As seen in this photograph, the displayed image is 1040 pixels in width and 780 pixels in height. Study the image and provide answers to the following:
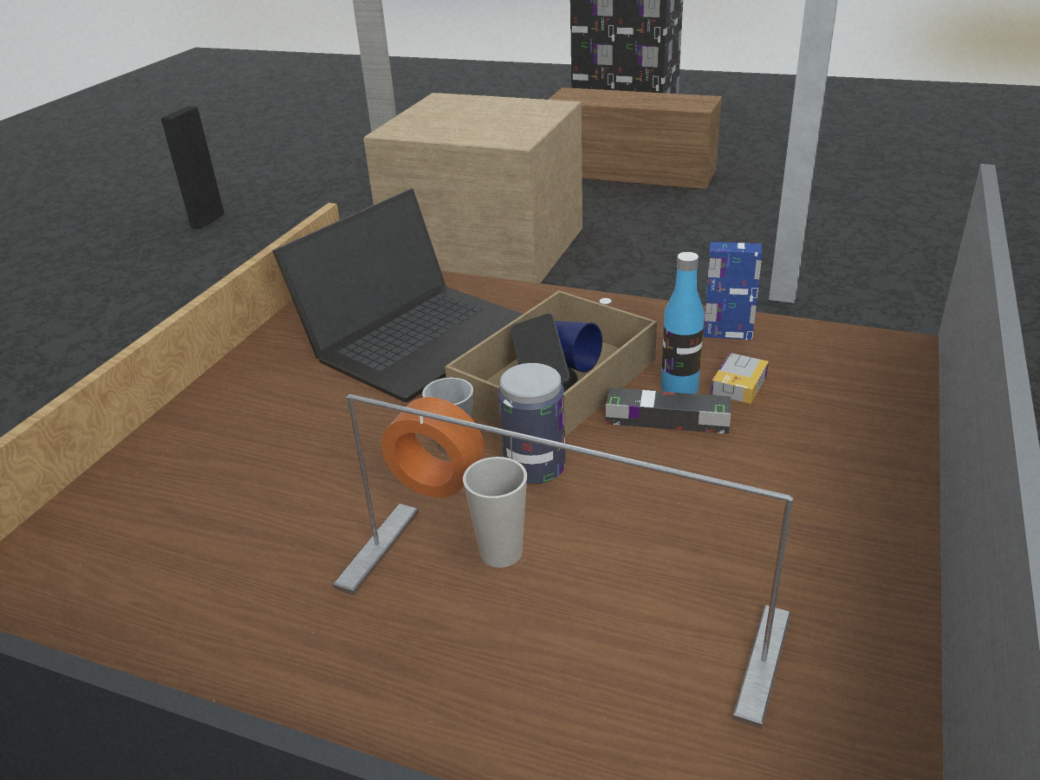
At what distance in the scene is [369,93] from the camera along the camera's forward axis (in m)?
4.142

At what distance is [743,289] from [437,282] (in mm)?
586

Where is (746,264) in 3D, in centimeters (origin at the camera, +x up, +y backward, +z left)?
(20.7, -145.9, -37.4)

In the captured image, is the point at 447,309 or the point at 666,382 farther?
the point at 447,309

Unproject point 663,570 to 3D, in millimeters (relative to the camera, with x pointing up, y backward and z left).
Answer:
(-224, -1094, -178)

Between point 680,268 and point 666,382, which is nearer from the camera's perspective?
point 680,268

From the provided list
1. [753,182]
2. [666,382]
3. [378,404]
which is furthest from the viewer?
[753,182]

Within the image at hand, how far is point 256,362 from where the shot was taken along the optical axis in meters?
1.553

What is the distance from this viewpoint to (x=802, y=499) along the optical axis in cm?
118.9

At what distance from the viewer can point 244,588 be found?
3.619ft

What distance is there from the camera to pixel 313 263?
59.66 inches

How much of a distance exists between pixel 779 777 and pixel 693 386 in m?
0.659

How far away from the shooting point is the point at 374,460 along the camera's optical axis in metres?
1.305

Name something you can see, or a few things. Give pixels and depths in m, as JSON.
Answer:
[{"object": "cup", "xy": [497, 511], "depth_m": 0.920}]

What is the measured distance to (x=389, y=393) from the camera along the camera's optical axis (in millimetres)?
1441

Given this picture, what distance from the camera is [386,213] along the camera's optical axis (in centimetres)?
162.3

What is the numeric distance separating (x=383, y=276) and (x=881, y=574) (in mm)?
983

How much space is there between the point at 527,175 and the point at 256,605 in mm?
2184
